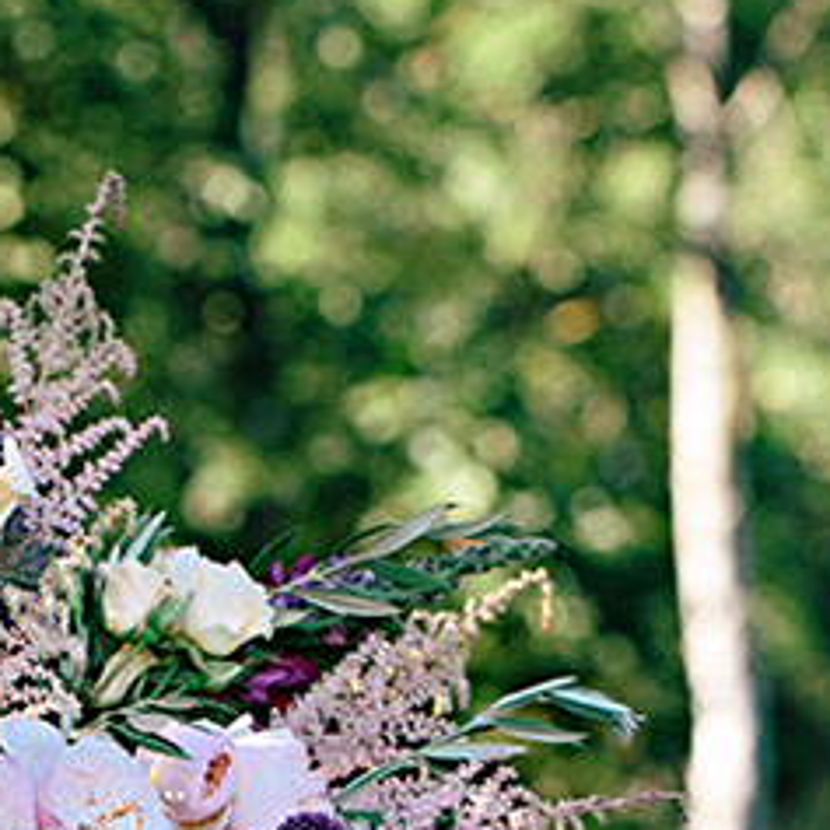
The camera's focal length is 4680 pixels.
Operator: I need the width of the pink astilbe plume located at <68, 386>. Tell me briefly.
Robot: About 0.07m, judging by the image.
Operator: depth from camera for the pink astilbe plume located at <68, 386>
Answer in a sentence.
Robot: It's roughly 1.94m from the lens.
